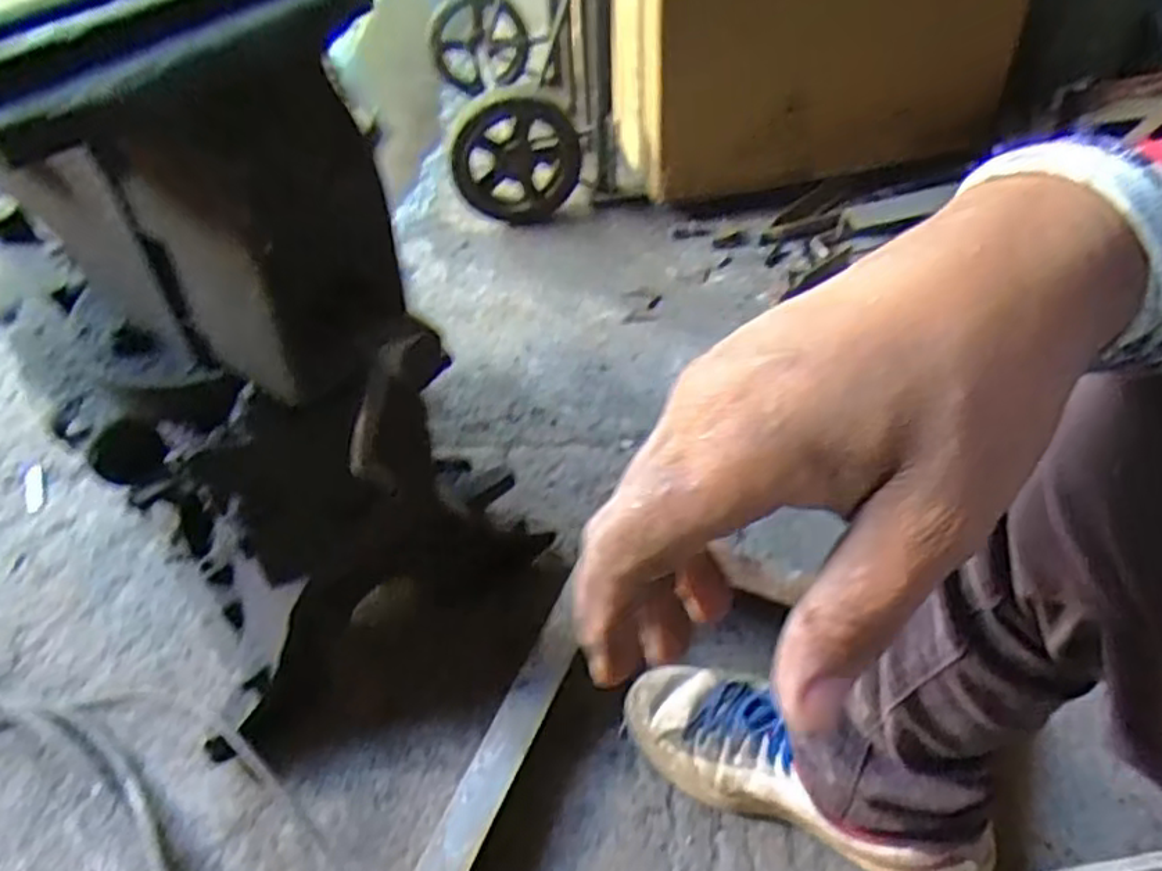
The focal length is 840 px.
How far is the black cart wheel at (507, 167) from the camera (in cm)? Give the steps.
Edge pixels: (448, 156), (583, 156)
Real size: about 19.7 cm
Apparent size = 583 - 448 = 135 px
Depth = focal length * real size / apparent size = 840 * 19.7 / 135 = 122.6 cm
